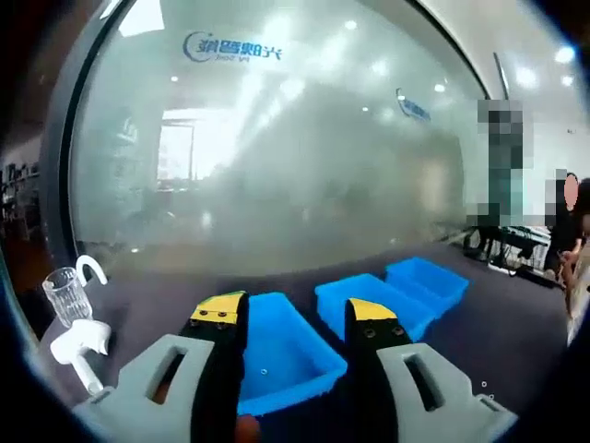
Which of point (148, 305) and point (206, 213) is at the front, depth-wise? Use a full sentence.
Point (148, 305) and point (206, 213) differ in depth, and the closer of them is point (148, 305).
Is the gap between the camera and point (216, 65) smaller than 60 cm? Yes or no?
yes
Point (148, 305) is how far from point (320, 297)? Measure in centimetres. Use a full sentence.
The actual distance between point (320, 297) and point (148, 305) is close to 30.7 cm.
